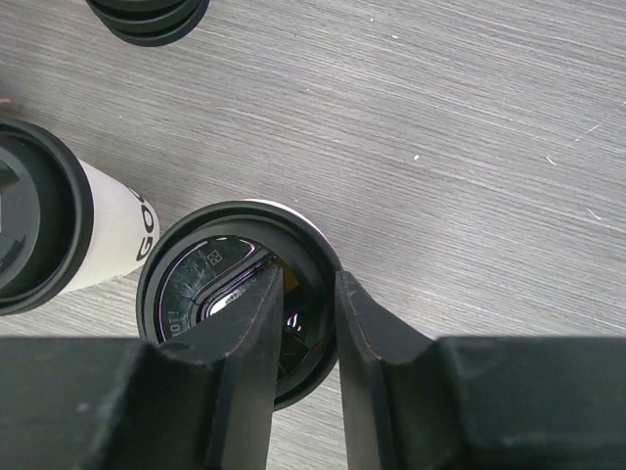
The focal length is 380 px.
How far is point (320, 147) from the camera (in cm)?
27.7
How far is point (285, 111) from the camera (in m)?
0.280
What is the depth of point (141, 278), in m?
0.157
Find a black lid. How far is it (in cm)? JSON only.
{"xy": [35, 219], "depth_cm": 15.5}
